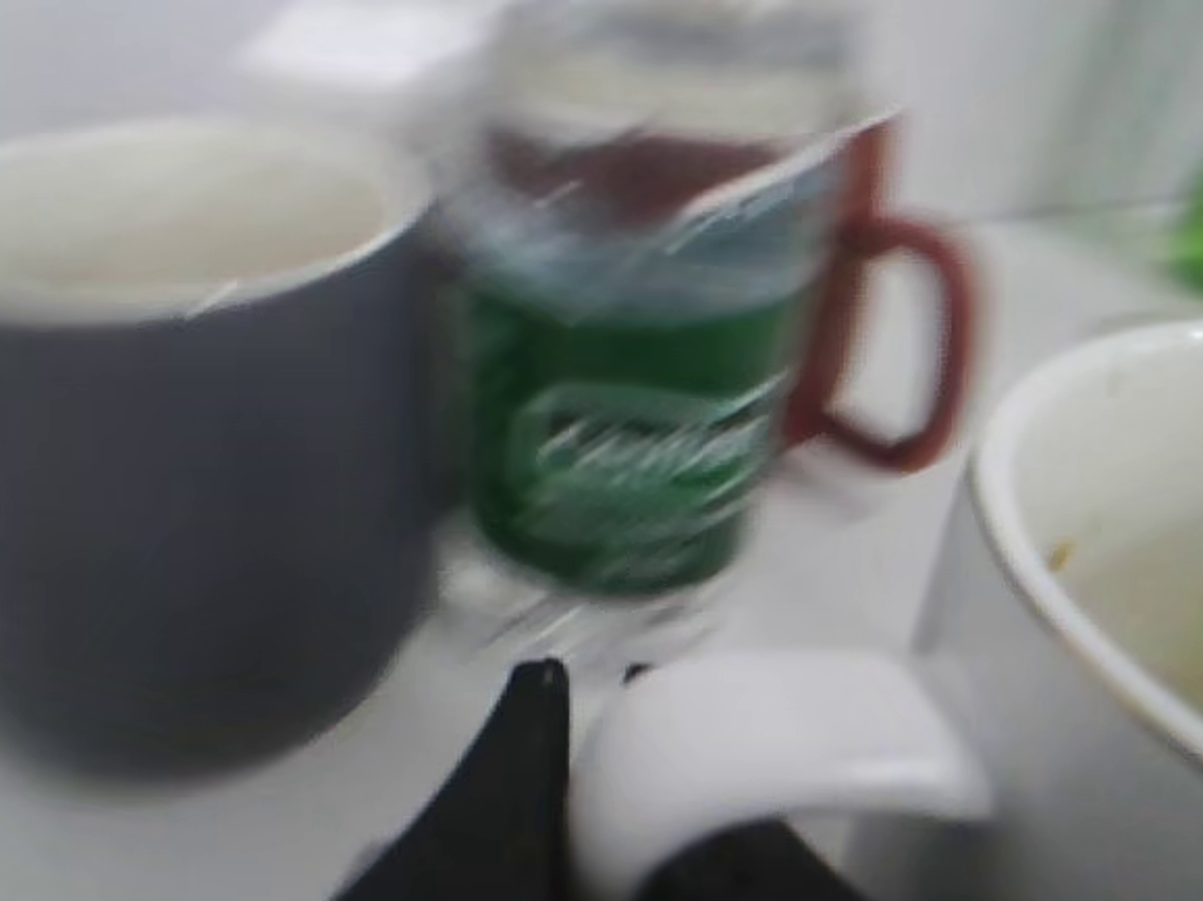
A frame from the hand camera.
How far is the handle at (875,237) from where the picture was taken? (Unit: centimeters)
about 21.4 centimeters
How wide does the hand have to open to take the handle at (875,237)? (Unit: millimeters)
about 33 millimeters
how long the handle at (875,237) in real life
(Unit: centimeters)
about 5.0 centimeters
